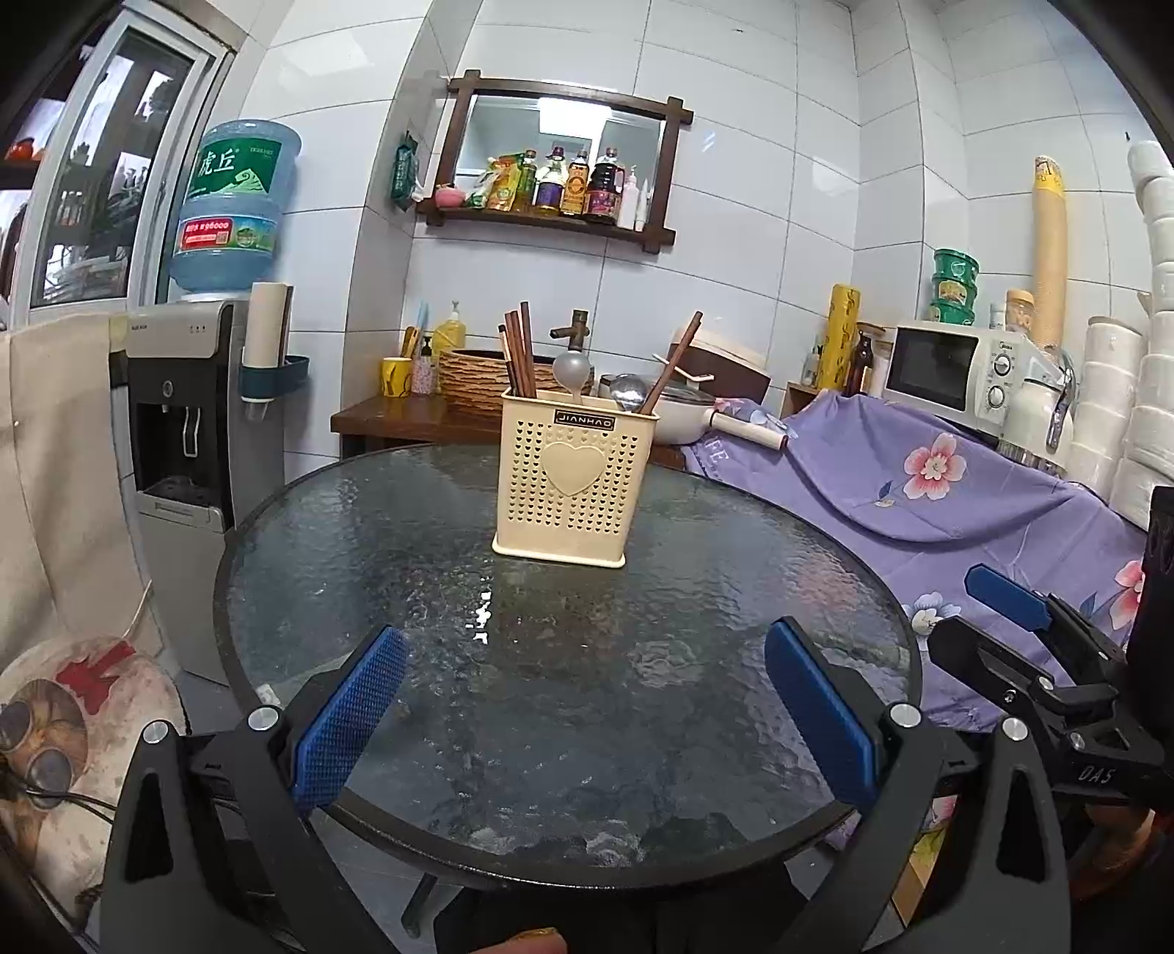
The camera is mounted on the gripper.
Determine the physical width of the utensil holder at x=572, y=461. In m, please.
0.131 metres.

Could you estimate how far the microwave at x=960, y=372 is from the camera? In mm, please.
765 millimetres.

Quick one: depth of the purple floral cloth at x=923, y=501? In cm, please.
73.4 centimetres.

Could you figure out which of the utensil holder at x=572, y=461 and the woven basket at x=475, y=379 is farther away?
The woven basket.

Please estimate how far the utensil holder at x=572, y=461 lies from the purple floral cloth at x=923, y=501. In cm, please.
77.7 centimetres.

